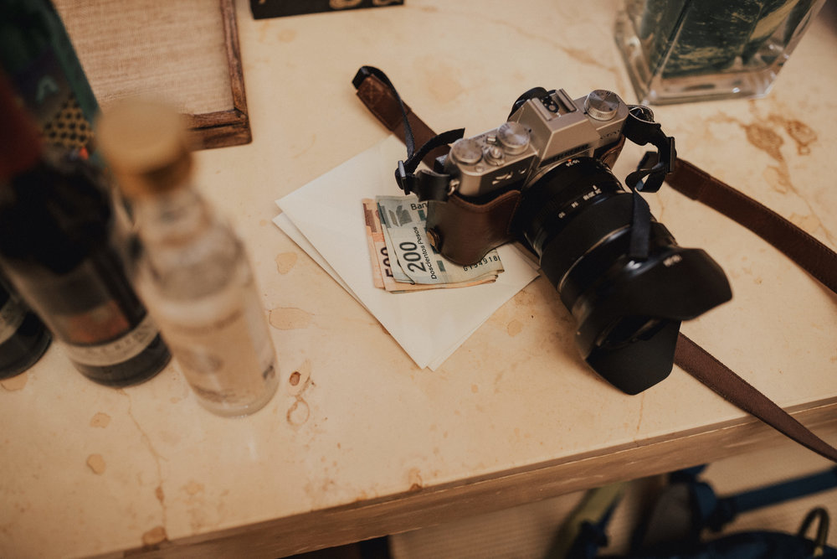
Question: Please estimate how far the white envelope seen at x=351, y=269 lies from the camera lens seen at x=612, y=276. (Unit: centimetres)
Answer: Around 17.7 cm, point to point.

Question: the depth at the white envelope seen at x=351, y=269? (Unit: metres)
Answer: It's 0.479 m away.

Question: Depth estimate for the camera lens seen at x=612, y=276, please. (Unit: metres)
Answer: Maybe 0.407 m.

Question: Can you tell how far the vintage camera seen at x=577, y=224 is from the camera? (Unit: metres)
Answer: 0.431 m.

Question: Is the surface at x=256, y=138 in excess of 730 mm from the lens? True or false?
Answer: false

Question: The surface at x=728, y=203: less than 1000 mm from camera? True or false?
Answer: true

